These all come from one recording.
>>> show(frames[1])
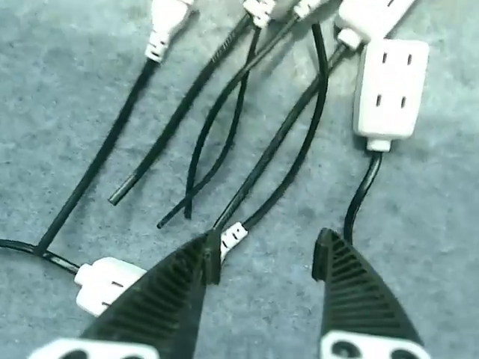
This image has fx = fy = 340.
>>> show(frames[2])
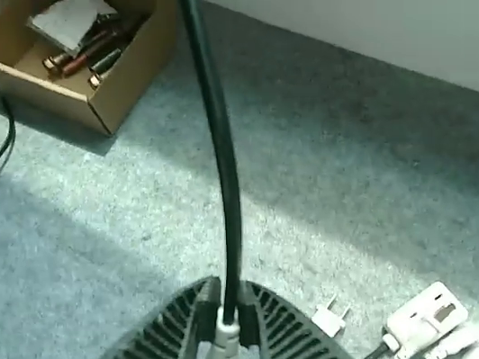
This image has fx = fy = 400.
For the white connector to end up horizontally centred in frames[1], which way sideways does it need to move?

left

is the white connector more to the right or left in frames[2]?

right

